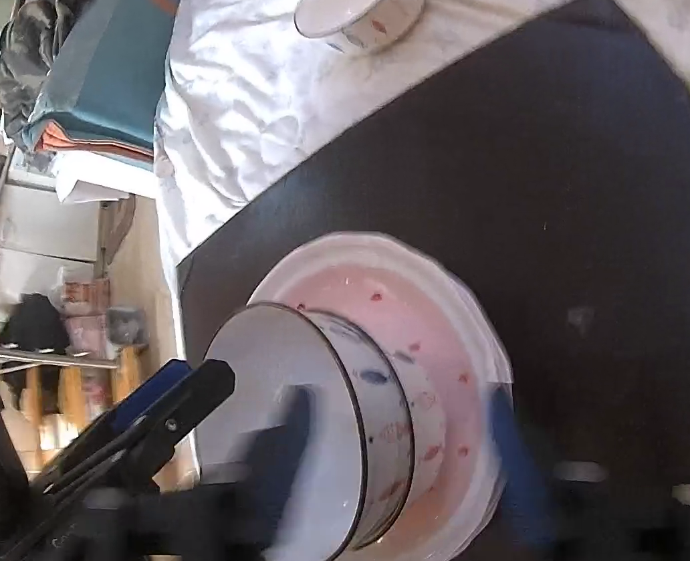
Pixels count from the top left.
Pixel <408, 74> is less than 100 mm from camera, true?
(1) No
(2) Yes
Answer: (1)
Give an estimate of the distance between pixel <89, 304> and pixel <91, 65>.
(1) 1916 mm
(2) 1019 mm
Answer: (1)
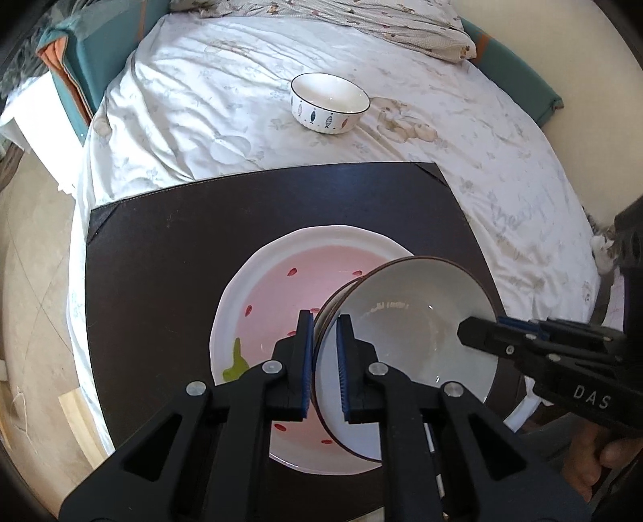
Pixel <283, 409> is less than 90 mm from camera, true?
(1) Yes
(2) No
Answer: (1)
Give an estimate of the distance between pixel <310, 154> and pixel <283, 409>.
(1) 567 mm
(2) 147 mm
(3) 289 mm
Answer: (3)
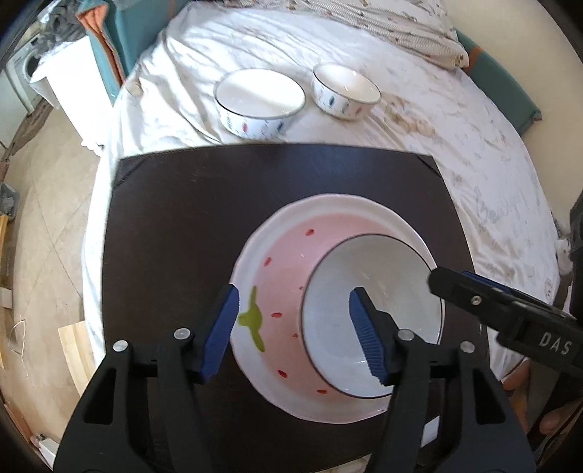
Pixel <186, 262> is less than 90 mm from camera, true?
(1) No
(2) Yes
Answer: (1)
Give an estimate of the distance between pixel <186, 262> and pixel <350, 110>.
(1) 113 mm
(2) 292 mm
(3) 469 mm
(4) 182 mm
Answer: (2)
